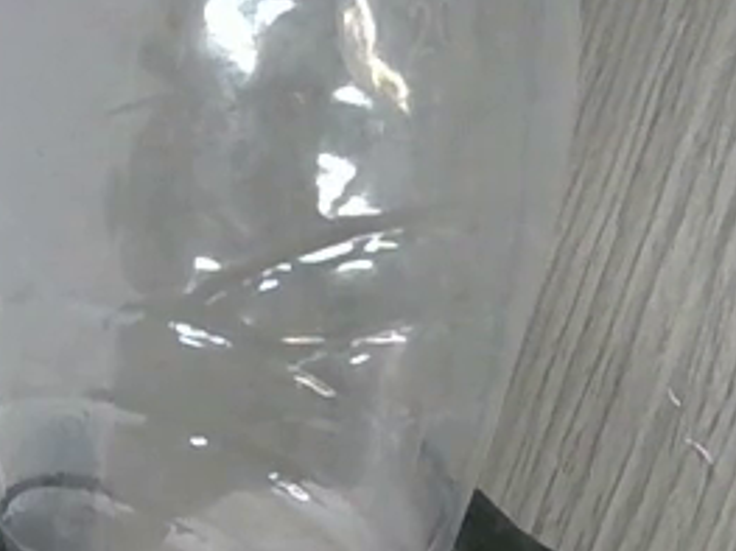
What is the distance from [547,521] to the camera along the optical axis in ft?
0.75

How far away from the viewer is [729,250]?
22.9cm

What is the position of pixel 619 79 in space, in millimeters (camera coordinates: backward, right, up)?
(-239, 47, 37)

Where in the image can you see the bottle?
(267, 138)

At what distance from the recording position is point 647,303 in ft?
0.76

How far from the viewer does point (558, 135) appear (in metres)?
0.24

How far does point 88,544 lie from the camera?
103 millimetres

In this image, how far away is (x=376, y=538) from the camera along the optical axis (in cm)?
10.4

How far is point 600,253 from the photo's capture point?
0.23 m

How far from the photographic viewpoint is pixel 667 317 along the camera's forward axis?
0.23m
